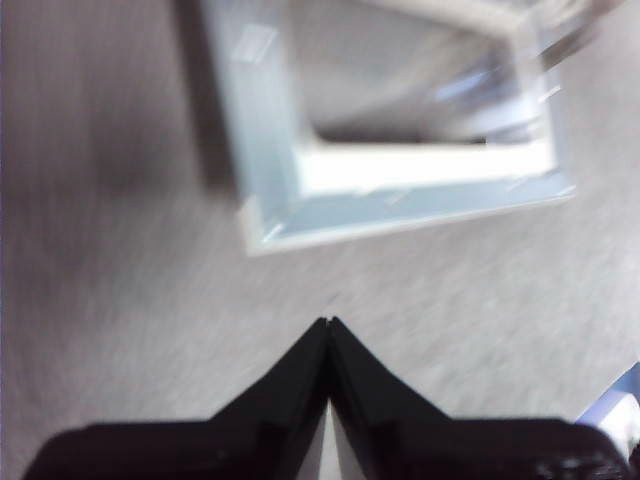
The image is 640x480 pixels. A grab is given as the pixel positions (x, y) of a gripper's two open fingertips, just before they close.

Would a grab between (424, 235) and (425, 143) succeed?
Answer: Yes

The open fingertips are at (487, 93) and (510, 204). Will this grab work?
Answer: No

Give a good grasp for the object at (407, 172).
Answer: [[414, 141], [427, 238]]

